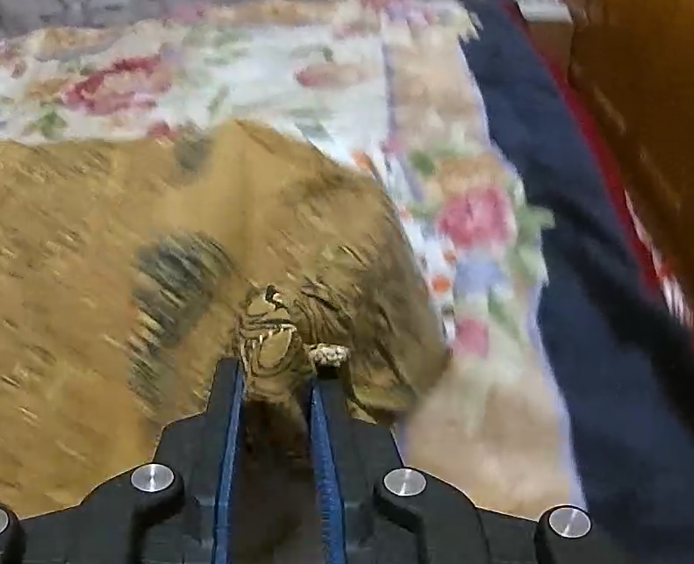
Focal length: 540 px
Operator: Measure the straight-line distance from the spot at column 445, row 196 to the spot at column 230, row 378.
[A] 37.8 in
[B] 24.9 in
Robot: [B] 24.9 in
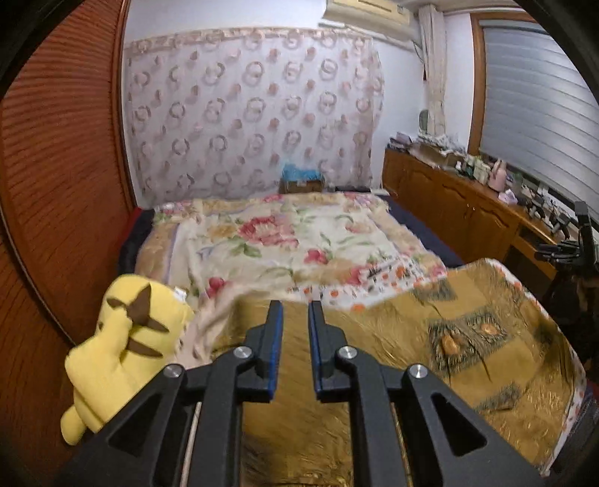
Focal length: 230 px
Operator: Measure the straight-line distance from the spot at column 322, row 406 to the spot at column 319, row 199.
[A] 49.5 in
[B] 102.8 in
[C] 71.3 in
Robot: [A] 49.5 in
